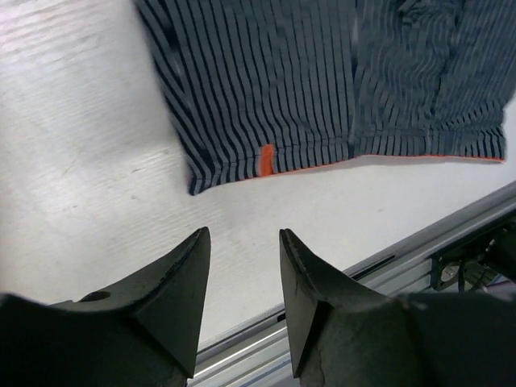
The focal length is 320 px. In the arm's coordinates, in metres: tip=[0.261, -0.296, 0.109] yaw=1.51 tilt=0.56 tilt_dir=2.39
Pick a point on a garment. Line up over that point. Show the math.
Garment: at (269, 93)
Where the gripper would land: (206, 167)
Offset right in the picture ≈ 0.049 m
Offset up in the picture ≈ 0.048 m
Picture right, in the arm's axes = (cos(yaw), sin(yaw)) = (cos(1.51), sin(1.51)) = (0.061, 0.998)
Picture up, in the arm's axes = (-sin(yaw), cos(yaw)) = (-0.998, 0.061)
Move = offset right * picture right + offset up * picture up = 0.049 * (0.061, 0.998) + 0.048 * (-0.998, 0.061) = (-0.045, 0.052) m
New position = tip + move = (0.261, -0.296) + (-0.045, 0.052) = (0.216, -0.244) m
Length of the move = sqrt((-0.045)^2 + 0.052^2) = 0.069 m
Lined up before the move (within 0.02 m)? 0.069 >= 0.02, so no
